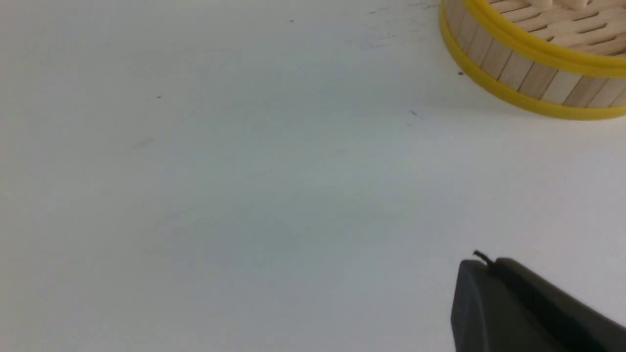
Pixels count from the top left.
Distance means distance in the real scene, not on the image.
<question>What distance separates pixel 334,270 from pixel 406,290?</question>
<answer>That's roughly 52 mm.</answer>
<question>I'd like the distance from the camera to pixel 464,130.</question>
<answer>364 mm.</answer>
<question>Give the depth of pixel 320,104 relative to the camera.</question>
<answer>Pixel 320,104 sits about 382 mm away.</answer>
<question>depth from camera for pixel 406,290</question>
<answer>Roughly 305 mm.</answer>
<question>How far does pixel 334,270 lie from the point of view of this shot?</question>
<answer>Depth: 313 mm.</answer>
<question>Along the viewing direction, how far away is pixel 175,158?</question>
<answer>Its depth is about 361 mm.</answer>
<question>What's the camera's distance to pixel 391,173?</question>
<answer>About 348 mm from the camera.</answer>
